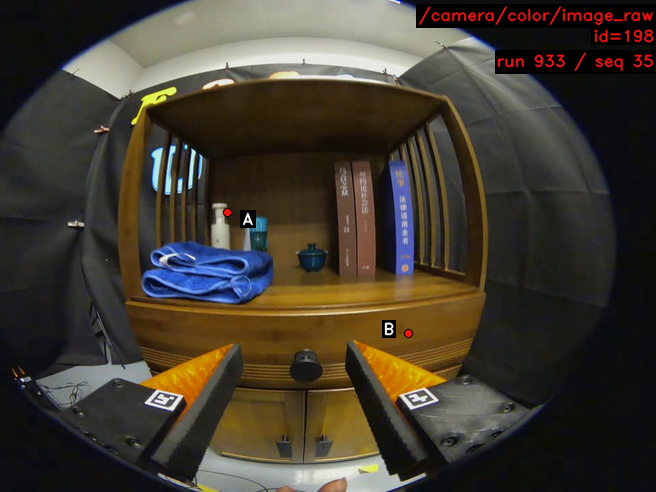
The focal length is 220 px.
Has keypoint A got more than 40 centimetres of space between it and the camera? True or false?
True
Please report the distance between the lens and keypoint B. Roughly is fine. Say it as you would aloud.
Twenty-seven centimetres
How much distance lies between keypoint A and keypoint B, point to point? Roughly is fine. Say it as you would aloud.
Fifty-four centimetres
